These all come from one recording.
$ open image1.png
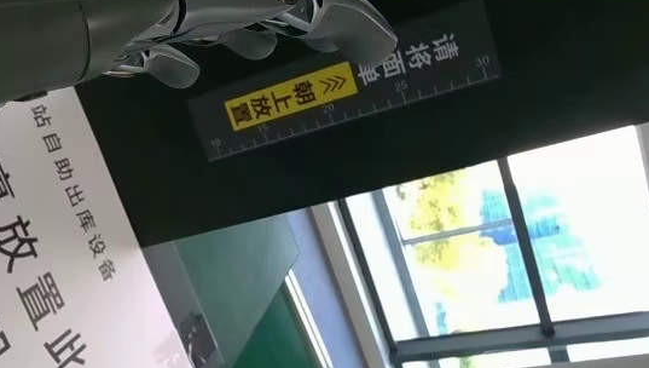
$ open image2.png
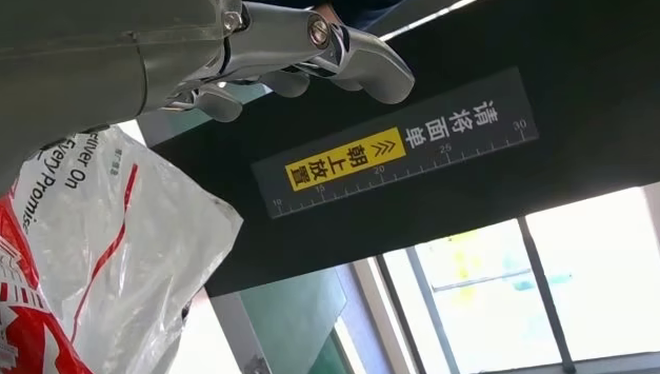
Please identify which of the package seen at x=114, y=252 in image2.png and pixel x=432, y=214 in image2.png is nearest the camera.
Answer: The package seen at x=114, y=252 in image2.png
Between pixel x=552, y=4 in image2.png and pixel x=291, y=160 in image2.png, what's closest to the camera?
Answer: Pixel x=552, y=4 in image2.png
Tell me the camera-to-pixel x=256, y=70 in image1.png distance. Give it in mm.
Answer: 311 mm
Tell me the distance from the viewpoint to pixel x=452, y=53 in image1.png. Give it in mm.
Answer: 284 mm
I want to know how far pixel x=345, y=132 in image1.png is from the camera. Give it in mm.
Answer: 313 mm
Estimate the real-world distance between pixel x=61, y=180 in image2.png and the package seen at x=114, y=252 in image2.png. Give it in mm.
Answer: 39 mm
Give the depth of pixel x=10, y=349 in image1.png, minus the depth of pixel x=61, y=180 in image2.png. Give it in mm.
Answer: 71 mm
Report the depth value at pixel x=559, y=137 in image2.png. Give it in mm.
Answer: 268 mm
